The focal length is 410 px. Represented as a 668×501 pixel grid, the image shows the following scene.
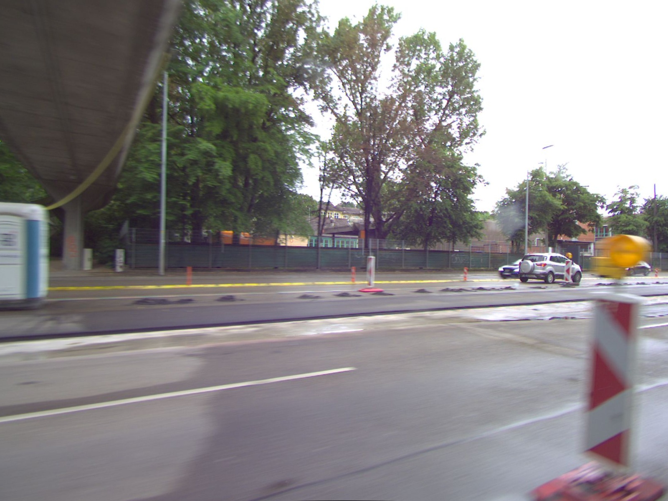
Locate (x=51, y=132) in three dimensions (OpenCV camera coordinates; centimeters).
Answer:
(-893, -358, 1337)

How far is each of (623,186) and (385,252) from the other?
4271 centimetres

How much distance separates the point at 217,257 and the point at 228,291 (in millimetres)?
13614

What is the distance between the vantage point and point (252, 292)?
12.8 meters

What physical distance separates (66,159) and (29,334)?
1307 cm

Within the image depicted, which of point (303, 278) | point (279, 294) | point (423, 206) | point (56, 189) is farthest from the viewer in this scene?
point (423, 206)

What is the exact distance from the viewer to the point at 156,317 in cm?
848

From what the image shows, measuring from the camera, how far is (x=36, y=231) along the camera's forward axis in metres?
9.54

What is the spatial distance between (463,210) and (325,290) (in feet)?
79.6

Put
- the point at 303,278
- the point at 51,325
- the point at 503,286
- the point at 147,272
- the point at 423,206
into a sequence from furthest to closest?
the point at 423,206 → the point at 147,272 → the point at 303,278 → the point at 503,286 → the point at 51,325

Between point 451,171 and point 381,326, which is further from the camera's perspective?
point 451,171

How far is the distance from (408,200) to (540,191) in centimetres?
1693

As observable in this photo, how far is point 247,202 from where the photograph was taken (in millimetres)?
31088

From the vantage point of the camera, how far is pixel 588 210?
134ft

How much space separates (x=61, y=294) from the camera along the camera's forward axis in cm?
1171

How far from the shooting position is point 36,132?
1328 centimetres

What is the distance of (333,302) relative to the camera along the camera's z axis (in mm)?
10816

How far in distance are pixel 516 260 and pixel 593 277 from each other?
3.71 meters

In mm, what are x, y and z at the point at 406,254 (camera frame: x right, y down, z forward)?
(5927, 359, 33151)

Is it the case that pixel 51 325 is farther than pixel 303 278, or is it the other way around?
pixel 303 278

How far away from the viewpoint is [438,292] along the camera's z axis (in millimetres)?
13725

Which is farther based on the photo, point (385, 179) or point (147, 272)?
point (385, 179)

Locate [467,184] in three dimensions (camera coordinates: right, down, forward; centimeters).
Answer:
(1042, -495, 3170)
